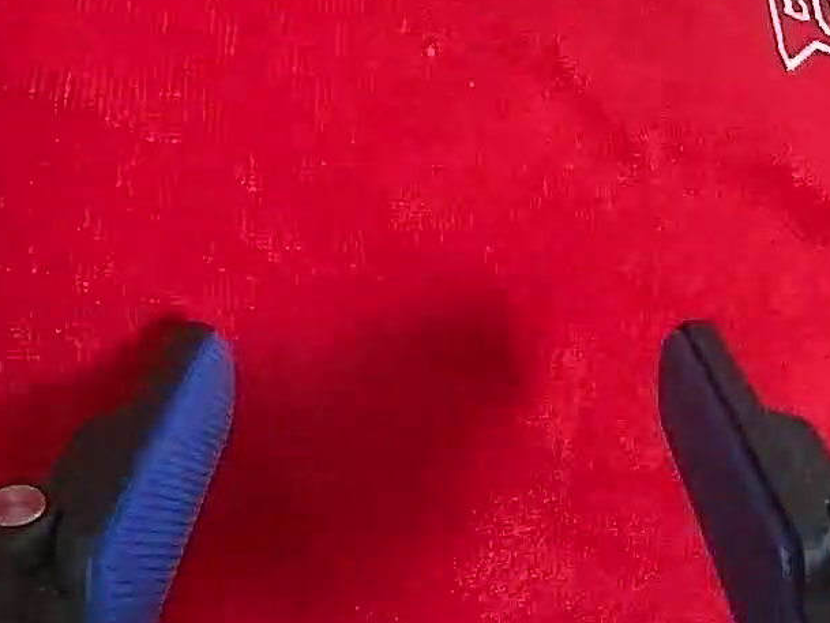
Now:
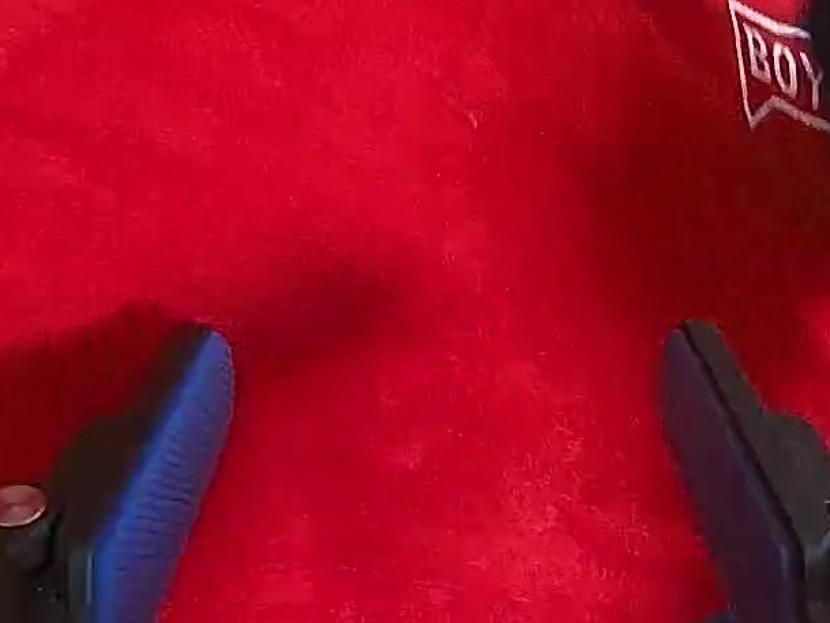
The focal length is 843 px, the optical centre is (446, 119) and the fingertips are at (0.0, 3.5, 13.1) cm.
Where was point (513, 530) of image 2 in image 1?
[515, 520]
